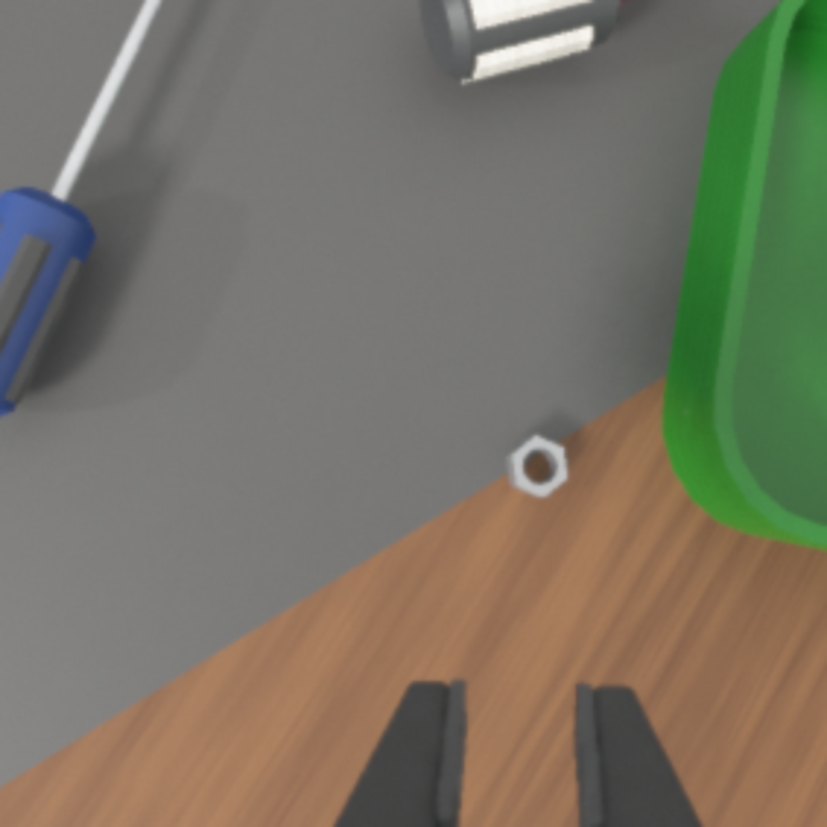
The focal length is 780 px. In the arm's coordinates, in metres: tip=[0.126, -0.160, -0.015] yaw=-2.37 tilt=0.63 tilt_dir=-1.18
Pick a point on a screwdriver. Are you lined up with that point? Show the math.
Screwdriver: pixel (27, 255)
Spot straight below the gripper: (443, 624)
Gap right in the picture: about -0.089 m
Gap up in the picture: about 0.077 m
Picture right, in the arm's axes = (cos(yaw), sin(yaw)) = (cos(-2.37), sin(-2.37)) = (-0.717, -0.697)
Picture up, in the arm's axes = (-sin(yaw), cos(yaw)) = (0.697, -0.717)
Move = gap right * picture right + gap up * picture up = -0.089 * (-0.717, -0.697) + 0.077 * (0.697, -0.717) = (0.117, 0.007) m
New position = tip + move = (0.126, -0.160) + (0.117, 0.007) = (0.243, -0.153) m
Length of the move = sqrt(0.117^2 + 0.007^2) = 0.117 m
Lined up (within 0.02 m)? 0.117 >= 0.02, so no
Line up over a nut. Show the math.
Nut: pixel (550, 454)
Spot straight below the gripper: (443, 624)
Gap right in the picture: about 0.024 m
Gap up in the picture: about 0.041 m
Picture right, in the arm's axes = (cos(yaw), sin(yaw)) = (cos(-2.37), sin(-2.37)) = (-0.717, -0.697)
Picture up, in the arm's axes = (-sin(yaw), cos(yaw)) = (0.697, -0.717)
Move = gap right * picture right + gap up * picture up = 0.024 * (-0.717, -0.697) + 0.041 * (0.697, -0.717) = (0.011, -0.046) m
New position = tip + move = (0.126, -0.160) + (0.011, -0.046) = (0.137, -0.206) m
Length of the move = sqrt(0.011^2 + (-0.046)^2) = 0.047 m
Lined up to begin with (within 0.02 m)? 0.047 >= 0.02, so no
